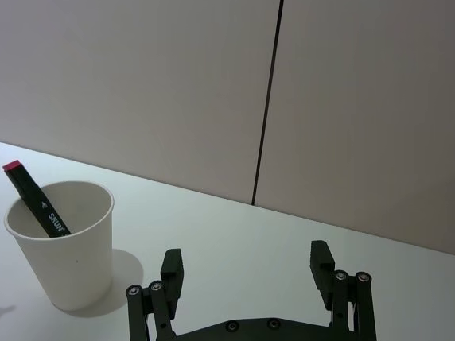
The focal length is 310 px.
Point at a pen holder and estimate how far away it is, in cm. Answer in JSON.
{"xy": [64, 242], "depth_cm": 25.5}
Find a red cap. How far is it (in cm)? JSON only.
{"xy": [13, 165], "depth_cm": 27.9}
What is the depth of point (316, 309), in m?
0.36
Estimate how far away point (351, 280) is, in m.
0.15
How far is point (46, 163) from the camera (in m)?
0.55
